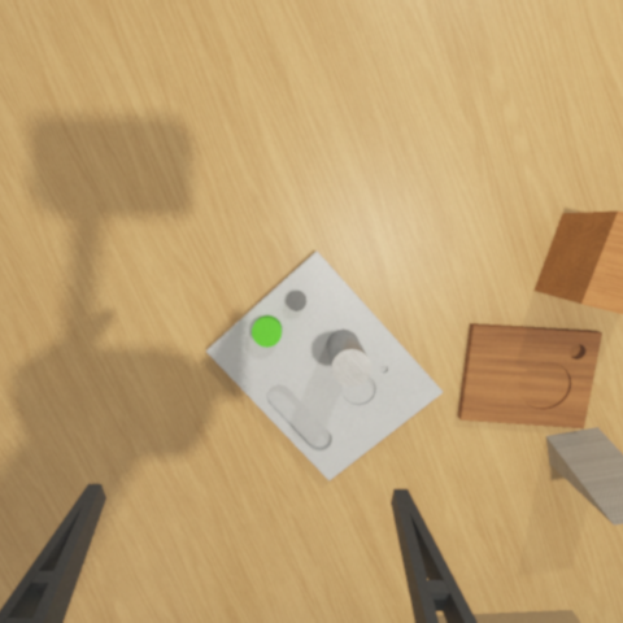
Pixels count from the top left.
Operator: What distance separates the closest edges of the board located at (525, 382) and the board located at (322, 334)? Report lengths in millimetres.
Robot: 19 mm
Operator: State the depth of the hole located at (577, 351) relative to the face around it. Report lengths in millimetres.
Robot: 8 mm
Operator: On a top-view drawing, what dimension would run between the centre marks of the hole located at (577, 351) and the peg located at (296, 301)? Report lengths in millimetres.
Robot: 232 mm
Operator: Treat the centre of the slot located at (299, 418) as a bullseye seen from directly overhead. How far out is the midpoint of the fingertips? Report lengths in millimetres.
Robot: 98 mm
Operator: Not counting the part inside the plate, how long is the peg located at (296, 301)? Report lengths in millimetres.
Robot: 8 mm
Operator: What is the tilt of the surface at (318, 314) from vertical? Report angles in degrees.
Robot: 90 deg
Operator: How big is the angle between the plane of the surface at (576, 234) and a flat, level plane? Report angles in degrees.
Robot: 90 deg
